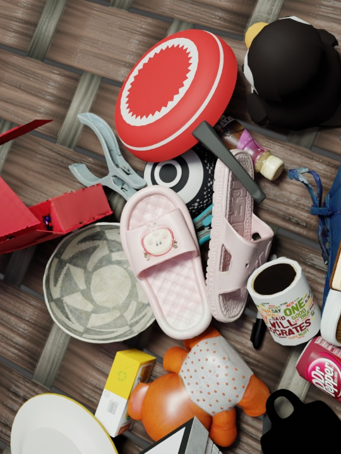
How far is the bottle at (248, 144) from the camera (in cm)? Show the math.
Edges: (218, 121), (279, 176)
Physical span parallel to the image plane ~ 12.0 cm
Span in the image = sqrt((279 - 218)**2 + (176 - 121)**2) = 82 px
Focal length ~ 580 px
Distance from the camera = focal length * physical span / span in the image = 580 * 12.0 / 82 = 84.9 cm
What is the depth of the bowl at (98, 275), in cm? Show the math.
Edges: (76, 230), (118, 342)
Physical span parallel to the image plane ~ 17.9 cm
Span in the image = sqrt((118 - 76)**2 + (342 - 230)**2) = 120 px
Distance from the camera = focal length * physical span / span in the image = 580 * 17.9 / 120 = 86.5 cm
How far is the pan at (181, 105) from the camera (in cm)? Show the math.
Edges: (161, 40), (261, 201)
Physical span parallel to the image plane ~ 25.8 cm
Span in the image = sqrt((261 - 161)**2 + (201 - 40)**2) = 190 px
Distance from the camera = focal length * physical span / span in the image = 580 * 25.8 / 190 = 78.8 cm
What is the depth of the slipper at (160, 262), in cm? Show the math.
Edges: (144, 187), (190, 339)
Physical span parallel to the image plane ~ 22.2 cm
Span in the image = sqrt((190 - 144)**2 + (339 - 187)**2) = 159 px
Distance from the camera = focal length * physical span / span in the image = 580 * 22.2 / 159 = 81.0 cm
